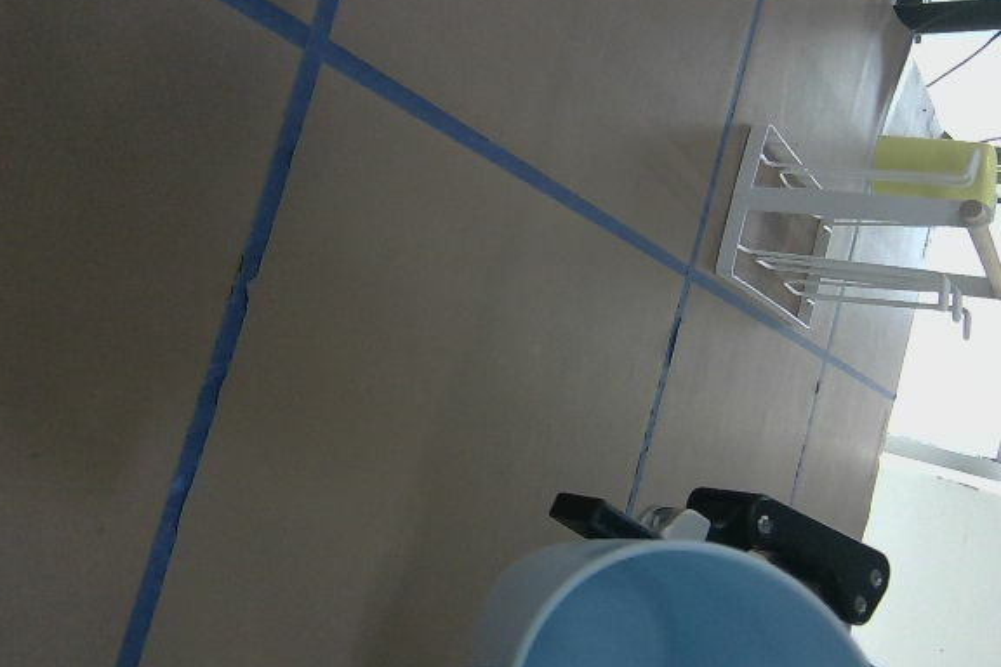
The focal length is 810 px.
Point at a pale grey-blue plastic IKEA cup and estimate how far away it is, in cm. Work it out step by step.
Position in the image: (735, 640)
Edges: (482, 618), (835, 618)
Span in pixels = 835 - 482 = 353 px
Real span ~ 9.6 cm
Distance from the camera = focal length * real span / span in pixels = 810 * 9.6 / 353 = 22.0 cm
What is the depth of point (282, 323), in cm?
34.0
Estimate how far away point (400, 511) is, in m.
0.41
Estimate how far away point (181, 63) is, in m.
0.29
